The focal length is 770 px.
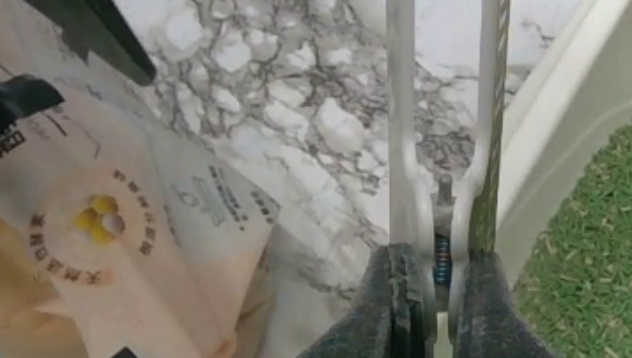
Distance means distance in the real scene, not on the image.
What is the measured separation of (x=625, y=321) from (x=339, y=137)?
0.190 meters

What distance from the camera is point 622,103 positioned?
14.54 inches

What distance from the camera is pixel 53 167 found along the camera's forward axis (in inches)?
11.99

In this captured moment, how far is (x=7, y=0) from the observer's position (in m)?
0.371

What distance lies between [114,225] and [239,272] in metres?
0.063

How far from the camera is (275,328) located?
1.323 feet

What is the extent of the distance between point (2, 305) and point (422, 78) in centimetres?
23.6

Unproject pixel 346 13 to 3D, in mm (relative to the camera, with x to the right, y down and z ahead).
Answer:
(20, -102, 479)

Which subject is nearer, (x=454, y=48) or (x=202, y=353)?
(x=202, y=353)

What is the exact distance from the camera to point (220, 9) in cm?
51.2

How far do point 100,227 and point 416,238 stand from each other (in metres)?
0.179

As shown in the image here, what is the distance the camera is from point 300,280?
0.411m

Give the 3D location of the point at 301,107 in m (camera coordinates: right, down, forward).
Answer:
(-0.006, -0.042, 0.458)

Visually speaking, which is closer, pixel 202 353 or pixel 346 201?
pixel 202 353

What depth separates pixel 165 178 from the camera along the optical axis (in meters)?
0.339

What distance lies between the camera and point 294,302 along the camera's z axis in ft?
1.333

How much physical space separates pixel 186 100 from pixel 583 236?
0.254 metres

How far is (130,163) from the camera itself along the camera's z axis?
12.63 inches

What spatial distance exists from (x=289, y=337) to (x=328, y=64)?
16.4cm

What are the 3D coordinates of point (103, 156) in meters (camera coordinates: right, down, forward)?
(-0.078, -0.009, 0.314)
